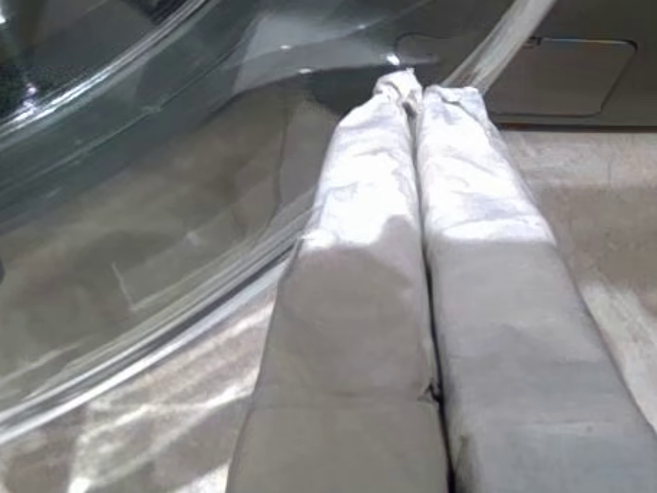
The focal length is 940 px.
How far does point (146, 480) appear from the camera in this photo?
67.7 cm

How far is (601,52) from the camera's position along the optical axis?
25.63 inches

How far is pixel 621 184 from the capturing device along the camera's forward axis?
761mm

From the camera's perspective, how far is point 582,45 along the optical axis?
644 millimetres

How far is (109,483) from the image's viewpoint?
0.676m

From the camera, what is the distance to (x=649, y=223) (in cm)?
75.1

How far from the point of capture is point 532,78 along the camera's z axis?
68.6cm

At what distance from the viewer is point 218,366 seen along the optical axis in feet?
2.317
